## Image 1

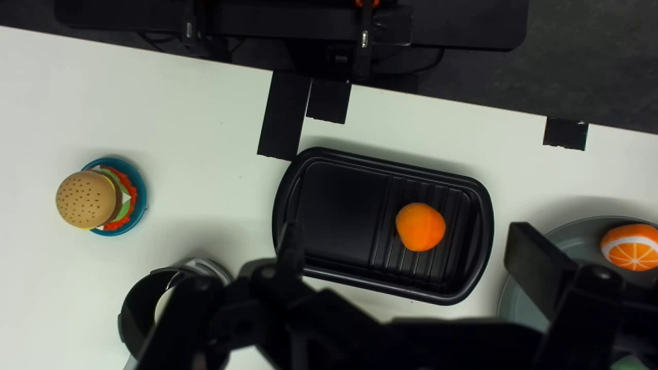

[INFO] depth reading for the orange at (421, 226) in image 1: 43.5 centimetres.
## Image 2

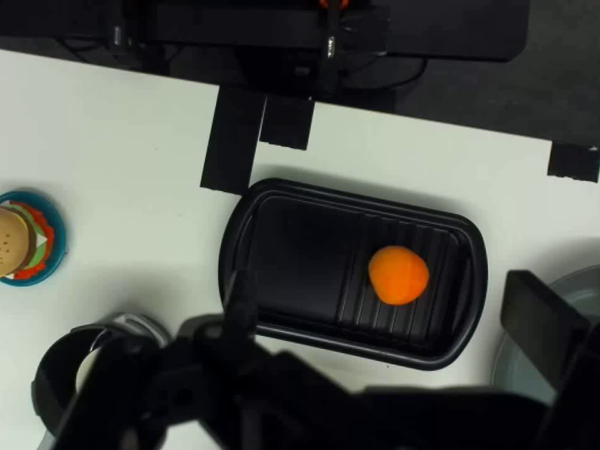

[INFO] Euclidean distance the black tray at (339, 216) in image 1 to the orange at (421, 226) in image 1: 10.4 centimetres.
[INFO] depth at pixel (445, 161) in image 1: 47.9 centimetres.
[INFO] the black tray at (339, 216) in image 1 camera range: 48.0 centimetres.
